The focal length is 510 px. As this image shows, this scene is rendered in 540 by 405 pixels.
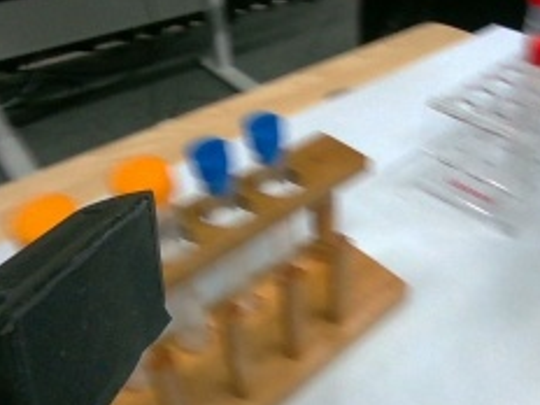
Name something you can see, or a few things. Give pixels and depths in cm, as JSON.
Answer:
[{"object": "wooden rack", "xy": [259, 299], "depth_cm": 28.1}]

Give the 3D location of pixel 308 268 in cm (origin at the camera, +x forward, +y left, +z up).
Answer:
(29.5, -2.3, -3.8)

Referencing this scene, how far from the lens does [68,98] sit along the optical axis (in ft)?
6.143

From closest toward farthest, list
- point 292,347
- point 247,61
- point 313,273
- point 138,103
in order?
point 292,347
point 313,273
point 138,103
point 247,61

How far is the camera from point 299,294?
222 millimetres

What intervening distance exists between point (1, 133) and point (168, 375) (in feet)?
5.243

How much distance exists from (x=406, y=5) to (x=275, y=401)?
147.8 cm

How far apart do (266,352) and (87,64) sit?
2.011 metres

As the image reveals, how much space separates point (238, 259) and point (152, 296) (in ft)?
0.553

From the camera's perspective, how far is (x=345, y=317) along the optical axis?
263 millimetres

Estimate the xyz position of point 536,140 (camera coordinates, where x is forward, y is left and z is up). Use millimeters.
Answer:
(278, -157, 37)

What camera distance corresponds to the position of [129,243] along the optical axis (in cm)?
8.3

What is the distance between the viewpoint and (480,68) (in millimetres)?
510

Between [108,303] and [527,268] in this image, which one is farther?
[527,268]

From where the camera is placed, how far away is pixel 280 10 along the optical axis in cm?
244.8

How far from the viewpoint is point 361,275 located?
0.286m

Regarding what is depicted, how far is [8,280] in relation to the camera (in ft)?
0.219

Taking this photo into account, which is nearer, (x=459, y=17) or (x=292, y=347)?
(x=292, y=347)
